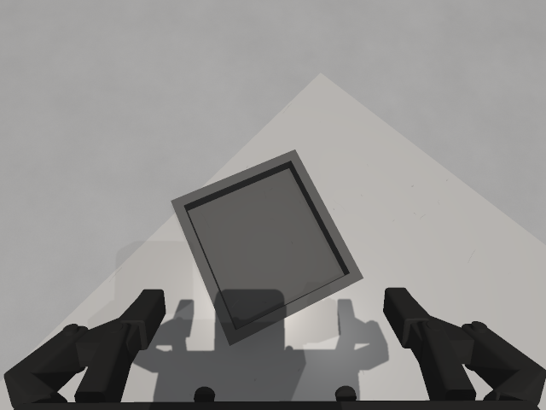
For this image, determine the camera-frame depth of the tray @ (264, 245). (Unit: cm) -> ~23.3 cm
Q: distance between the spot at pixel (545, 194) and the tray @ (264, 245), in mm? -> ~222 mm
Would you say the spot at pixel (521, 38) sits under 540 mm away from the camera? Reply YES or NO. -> YES
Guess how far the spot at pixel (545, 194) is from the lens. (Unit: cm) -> ~25.9 cm
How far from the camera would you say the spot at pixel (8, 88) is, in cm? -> ~26.1 cm
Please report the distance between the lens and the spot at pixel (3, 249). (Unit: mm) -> ~226 mm
